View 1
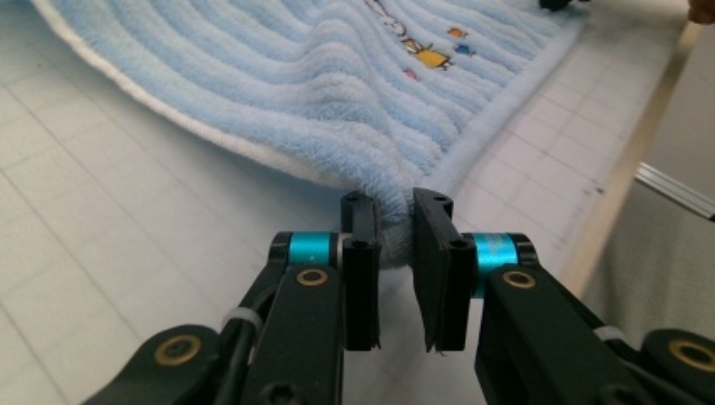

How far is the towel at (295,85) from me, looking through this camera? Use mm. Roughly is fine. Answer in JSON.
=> {"value_mm": 161}
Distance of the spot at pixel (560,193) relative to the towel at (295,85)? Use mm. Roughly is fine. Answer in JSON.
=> {"value_mm": 122}
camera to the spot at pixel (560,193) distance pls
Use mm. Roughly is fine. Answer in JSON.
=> {"value_mm": 152}
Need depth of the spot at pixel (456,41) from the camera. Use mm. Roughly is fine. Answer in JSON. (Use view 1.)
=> {"value_mm": 208}
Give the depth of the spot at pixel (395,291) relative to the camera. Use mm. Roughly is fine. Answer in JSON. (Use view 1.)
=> {"value_mm": 104}
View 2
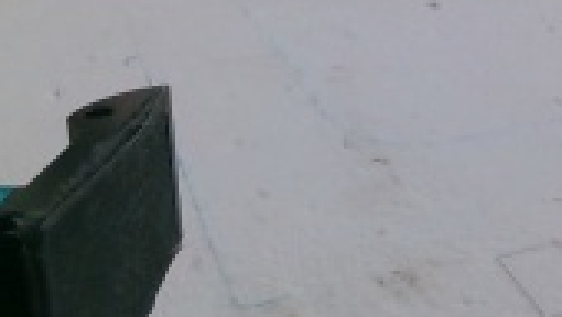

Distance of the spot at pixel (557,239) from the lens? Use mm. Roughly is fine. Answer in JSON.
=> {"value_mm": 201}
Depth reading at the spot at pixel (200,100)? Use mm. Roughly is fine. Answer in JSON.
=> {"value_mm": 270}
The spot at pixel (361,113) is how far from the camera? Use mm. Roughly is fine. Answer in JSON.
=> {"value_mm": 261}
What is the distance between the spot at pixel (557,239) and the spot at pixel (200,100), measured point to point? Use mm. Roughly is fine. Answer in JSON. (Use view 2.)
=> {"value_mm": 137}
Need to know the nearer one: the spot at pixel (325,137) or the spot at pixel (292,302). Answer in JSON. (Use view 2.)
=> {"value": "spot at pixel (292,302)"}
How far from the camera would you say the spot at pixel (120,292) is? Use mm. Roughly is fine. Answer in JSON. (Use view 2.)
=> {"value_mm": 86}
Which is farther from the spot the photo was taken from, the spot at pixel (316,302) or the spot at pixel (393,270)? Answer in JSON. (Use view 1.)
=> {"value": "spot at pixel (393,270)"}
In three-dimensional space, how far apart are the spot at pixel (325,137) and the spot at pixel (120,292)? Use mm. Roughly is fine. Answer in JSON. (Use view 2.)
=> {"value_mm": 167}
